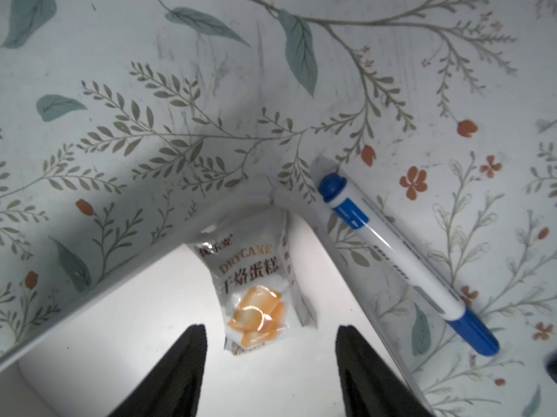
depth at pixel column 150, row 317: 5.2in
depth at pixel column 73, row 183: 4.7in
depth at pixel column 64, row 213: 4.8in
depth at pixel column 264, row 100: 4.8in
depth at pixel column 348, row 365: 3.3in
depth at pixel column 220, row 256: 4.1in
